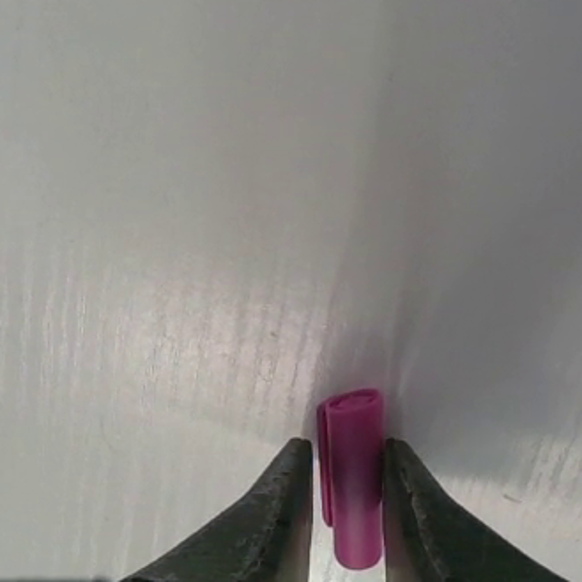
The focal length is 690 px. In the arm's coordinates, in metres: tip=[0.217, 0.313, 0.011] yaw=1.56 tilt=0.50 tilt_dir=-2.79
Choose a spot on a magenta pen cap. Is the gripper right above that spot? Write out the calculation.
Magenta pen cap: at (354, 459)
Going straight down, the gripper lands at: (347, 447)
Error right in the image ≈ 0.003 m
Error up in the image ≈ 0.002 m
Image right, in the arm's axes = (cos(yaw), sin(yaw)) = (cos(1.56), sin(1.56)) = (0.011, 1.000)
Image up, in the arm's axes = (-sin(yaw), cos(yaw)) = (-1.000, 0.011)
Move = error right · image right + error up · image up = 0.003 · (0.011, 1.000) + 0.002 · (-1.000, 0.011) = (-0.002, 0.003) m
Target = tip + move = (0.217, 0.313) + (-0.002, 0.003) = (0.215, 0.316) m
Length of the move = √((-0.002)² + 0.003²) = 0.004 m
Lined up (within 0.02 m)? 0.004 < 0.02, so yes
